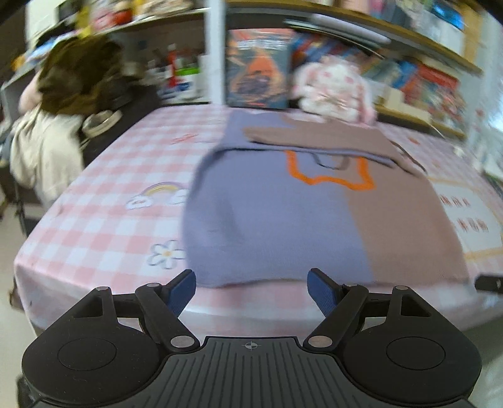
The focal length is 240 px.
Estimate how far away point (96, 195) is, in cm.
29.8
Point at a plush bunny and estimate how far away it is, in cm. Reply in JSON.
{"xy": [330, 88], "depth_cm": 50.9}
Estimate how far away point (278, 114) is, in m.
0.51
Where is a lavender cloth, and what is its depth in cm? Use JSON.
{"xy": [254, 222], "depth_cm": 25.5}
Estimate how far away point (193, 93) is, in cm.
65.4
